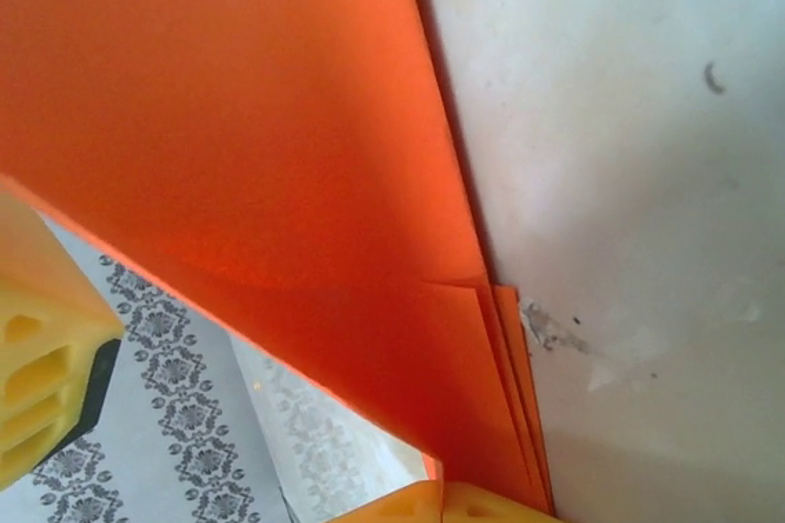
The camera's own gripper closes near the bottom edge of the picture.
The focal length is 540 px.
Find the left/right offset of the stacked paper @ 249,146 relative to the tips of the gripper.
Looks like 2.5 centimeters left.
